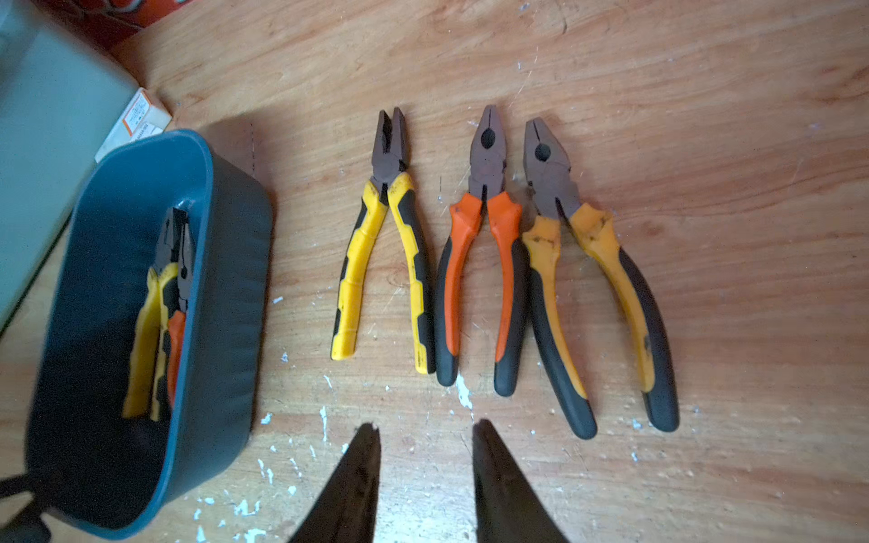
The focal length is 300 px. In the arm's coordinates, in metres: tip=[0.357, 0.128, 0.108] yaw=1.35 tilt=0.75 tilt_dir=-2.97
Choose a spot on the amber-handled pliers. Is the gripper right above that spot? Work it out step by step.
Amber-handled pliers: at (547, 163)
Spot straight below the gripper: (481, 391)
Error right in the picture ≈ 0.047 m
Error up in the picture ≈ 0.124 m
Picture right, in the arm's axes = (cos(yaw), sin(yaw)) = (cos(1.35), sin(1.35)) = (0.219, 0.976)
Picture up, in the arm's axes = (-sin(yaw), cos(yaw)) = (-0.976, 0.219)
Move = error right · picture right + error up · picture up = 0.047 · (0.219, 0.976) + 0.124 · (-0.976, 0.219) = (-0.111, 0.073) m
New position = tip + move = (0.357, 0.128) + (-0.111, 0.073) = (0.246, 0.201) m
Distance to move = √((-0.111)² + 0.073²) = 0.133 m
Lined up (within 0.02 m)? 0.133 ≥ 0.02, so no
